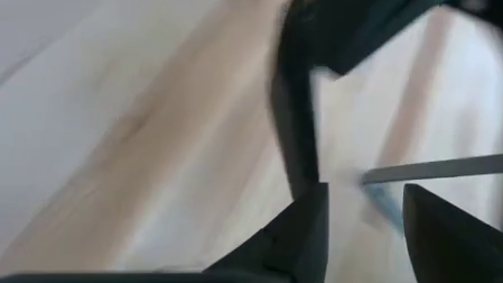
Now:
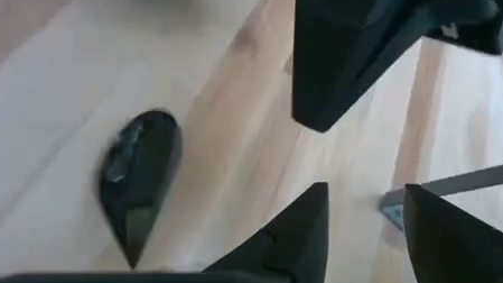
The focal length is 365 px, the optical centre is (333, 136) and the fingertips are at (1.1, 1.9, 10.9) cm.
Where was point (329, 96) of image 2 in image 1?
[355, 36]
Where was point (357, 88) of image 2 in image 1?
[384, 32]
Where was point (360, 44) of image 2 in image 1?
out of view
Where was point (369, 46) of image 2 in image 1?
out of view
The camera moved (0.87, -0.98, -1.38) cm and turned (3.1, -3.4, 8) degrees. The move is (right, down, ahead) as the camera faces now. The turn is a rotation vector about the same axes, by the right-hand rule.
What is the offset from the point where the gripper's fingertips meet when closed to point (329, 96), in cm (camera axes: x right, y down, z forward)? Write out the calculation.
In image 1: (355, 36)
Lens distortion: small
Corrected for the turn = (355, 36) rotated by (-3.1, 3.4, -8) degrees = (364, 53)
Disparity in y = 53 - 96 = -43 px
Pixels from centre = 53 - 136 = -83 px
Depth = (focal length * move down - pixels from centre * move ahead) / disparity = (365 * (-0.98) - (-83) * (-1.38)) / (-43) = (-357.7 - 114.54) / (-43) = -472.24 / (-43) = 11.0 cm
Right of the camera = (x - centre x) * depth / focal length = (329 - 333) * 11.0 / 365 = -0.1 cm
Down from the camera = (y - centre y) * depth / focal length = (96 - 136) * 11.0 / 365 = -1.2 cm
Offset = (right, down, depth) - fingertips = (-0.1, -1.2, 11.0) - (1.1, 1.9, 10.9) = (-1.2, -3.1, 0.1) cm
Is that point where the fingertips would close? no
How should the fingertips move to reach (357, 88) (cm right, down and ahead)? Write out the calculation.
In image 1: (384, 32)
Lens distortion: small
Corrected for the turn = (384, 32) rotated by (-3.1, 3.4, -8) degrees = (392, 45)
Disparity in y = 45 - 88 = -43 px
Pixels from centre = 45 - 136 = -91 px
Depth = (focal length * move down - pixels from centre * move ahead) / disparity = (365 * (-0.98) - (-91) * (-1.38)) / (-43) = (-357.7 - 125.58) / (-43) = -483.28 / (-43) = 11.2 cm
Right of the camera = (x - centre x) * depth / focal length = (357 - 333) * 11.2 / 365 = 0.7 cm
Down from the camera = (y - centre y) * depth / focal length = (88 - 136) * 11.2 / 365 = -1.5 cm
Offset = (right, down, depth) - fingertips = (0.7, -1.5, 11.2) - (1.1, 1.9, 10.9) = (-0.4, -3.4, 0.3) cm
Is that point where the fingertips would close? no
